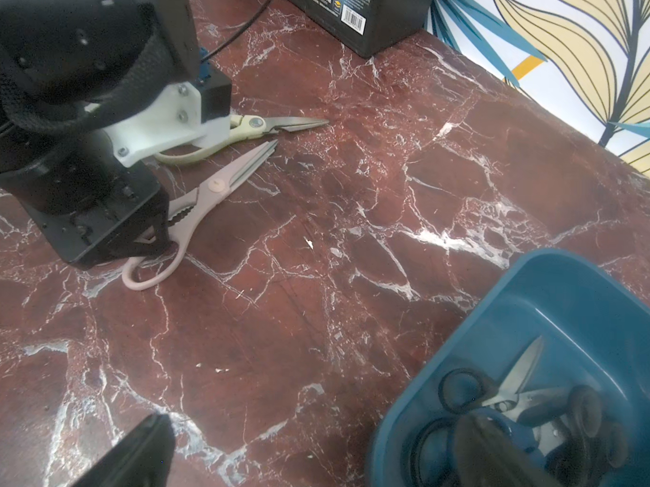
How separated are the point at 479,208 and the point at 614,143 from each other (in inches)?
10.97

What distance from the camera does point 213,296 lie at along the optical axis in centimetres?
26.7

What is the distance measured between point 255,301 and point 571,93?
0.52 m

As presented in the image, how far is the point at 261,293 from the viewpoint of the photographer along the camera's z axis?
0.902ft

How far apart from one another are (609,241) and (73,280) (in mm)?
537

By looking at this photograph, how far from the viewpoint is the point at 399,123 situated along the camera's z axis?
1.353 feet

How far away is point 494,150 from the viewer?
1.358ft

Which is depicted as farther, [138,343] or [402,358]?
[402,358]

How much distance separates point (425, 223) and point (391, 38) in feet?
0.97

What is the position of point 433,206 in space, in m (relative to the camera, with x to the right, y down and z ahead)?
(0.117, -0.037, 0.354)

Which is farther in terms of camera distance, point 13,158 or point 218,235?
point 218,235

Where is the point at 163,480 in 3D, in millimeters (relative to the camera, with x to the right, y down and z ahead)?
(-46, 63, 89)

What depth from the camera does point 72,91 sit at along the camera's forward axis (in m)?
0.11

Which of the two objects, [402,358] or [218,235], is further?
[218,235]

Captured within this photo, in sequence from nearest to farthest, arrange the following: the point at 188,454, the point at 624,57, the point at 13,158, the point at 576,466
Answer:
1. the point at 13,158
2. the point at 188,454
3. the point at 576,466
4. the point at 624,57

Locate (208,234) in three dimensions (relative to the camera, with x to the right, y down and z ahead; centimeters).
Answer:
(-10.9, -0.8, 29.5)

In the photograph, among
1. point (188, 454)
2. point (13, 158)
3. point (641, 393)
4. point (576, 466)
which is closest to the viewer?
point (13, 158)

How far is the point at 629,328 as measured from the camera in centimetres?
26.0

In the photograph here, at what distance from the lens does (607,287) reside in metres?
0.26

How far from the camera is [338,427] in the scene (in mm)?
236

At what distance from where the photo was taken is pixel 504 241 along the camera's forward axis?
0.35 meters

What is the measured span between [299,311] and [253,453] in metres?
0.10

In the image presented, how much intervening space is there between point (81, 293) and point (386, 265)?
10.34 inches
